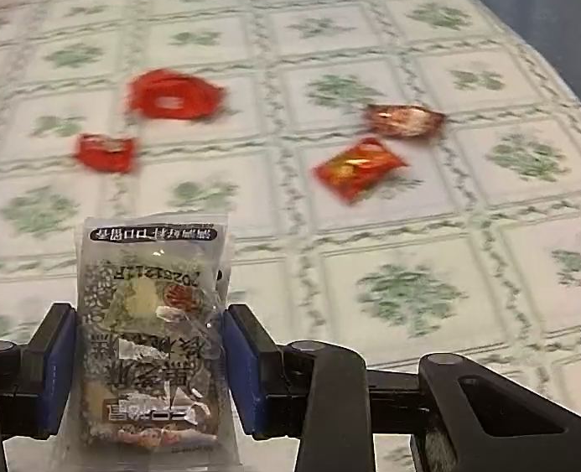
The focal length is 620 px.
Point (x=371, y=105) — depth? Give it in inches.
15.5 in.
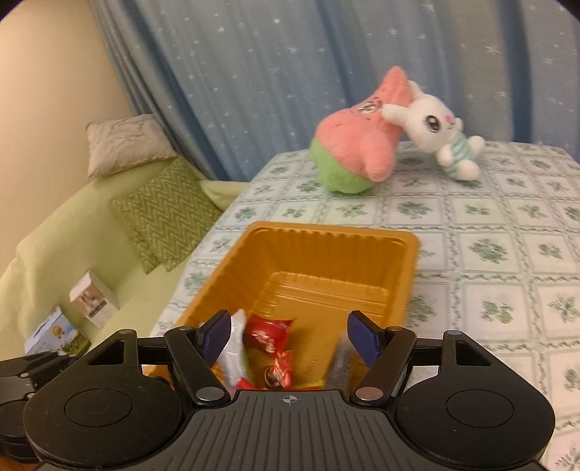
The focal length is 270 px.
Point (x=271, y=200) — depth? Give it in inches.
20.2 in.
